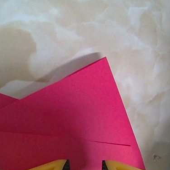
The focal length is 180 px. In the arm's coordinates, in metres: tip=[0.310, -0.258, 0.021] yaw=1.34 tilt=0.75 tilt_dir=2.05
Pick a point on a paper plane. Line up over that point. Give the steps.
Paper plane: at (60, 124)
Where the gripper would land: (78, 164)
Gap right in the picture ≈ -0.012 m
Gap up in the picture ≈ 0.023 m
Picture right, in the arm's axes = (cos(yaw), sin(yaw)) = (cos(1.34), sin(1.34)) = (0.229, 0.973)
Picture up, in the arm's axes = (-sin(yaw), cos(yaw)) = (-0.973, 0.229)
Move = gap right · picture right + gap up · picture up = -0.012 · (0.229, 0.973) + 0.023 · (-0.973, 0.229) = (-0.025, -0.006) m
Target = tip + move = (0.310, -0.258) + (-0.025, -0.006) = (0.285, -0.264) m
Distance to move = √((-0.025)² + (-0.006)²) = 0.026 m
Lined up to begin with (within 0.02 m)? 0.026 ≥ 0.02, so no
